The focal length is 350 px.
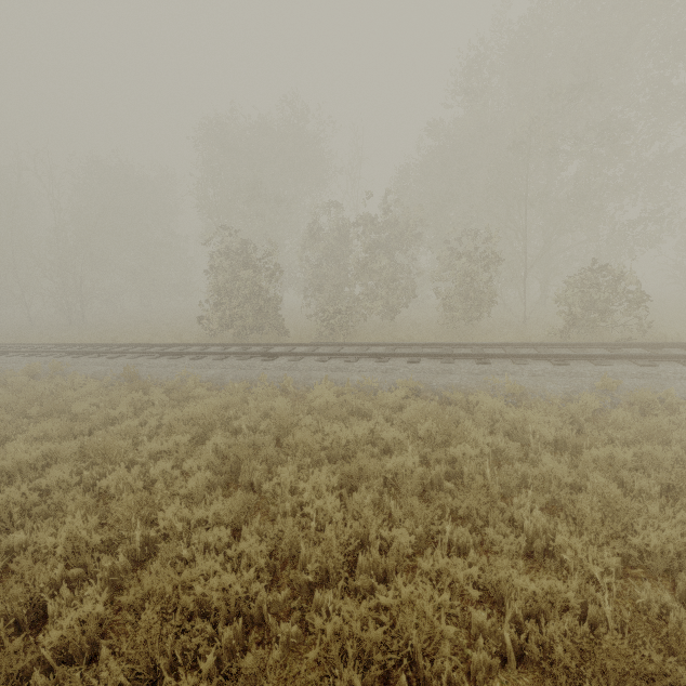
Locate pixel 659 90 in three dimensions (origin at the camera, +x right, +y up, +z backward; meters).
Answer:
(16.09, 12.85, -17.62)

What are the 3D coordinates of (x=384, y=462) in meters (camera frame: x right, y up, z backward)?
(0.66, -1.88, -5.44)

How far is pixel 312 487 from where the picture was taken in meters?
4.94

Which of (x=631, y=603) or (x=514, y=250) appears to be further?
(x=514, y=250)

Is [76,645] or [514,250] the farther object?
[514,250]

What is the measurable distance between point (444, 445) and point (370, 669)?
4087 millimetres

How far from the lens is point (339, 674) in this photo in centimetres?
292

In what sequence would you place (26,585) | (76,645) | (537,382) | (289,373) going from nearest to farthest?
(76,645) < (26,585) < (537,382) < (289,373)

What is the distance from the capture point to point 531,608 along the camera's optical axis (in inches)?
130

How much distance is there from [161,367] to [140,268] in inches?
1300

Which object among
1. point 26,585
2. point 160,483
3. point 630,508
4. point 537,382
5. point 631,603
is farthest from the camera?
point 537,382

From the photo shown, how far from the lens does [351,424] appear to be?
753 centimetres

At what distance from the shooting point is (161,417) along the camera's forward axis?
29.1 ft

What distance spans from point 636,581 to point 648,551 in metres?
0.44

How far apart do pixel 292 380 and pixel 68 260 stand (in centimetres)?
2970

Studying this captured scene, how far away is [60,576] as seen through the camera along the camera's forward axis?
398 cm

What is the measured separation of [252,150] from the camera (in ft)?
86.0

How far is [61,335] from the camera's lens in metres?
24.2

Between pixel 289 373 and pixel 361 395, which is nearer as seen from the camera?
pixel 361 395

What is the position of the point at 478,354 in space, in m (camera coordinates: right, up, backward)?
(4.07, -0.33, -10.37)

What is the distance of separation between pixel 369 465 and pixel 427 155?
23474 millimetres

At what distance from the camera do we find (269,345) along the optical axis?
46.0 feet
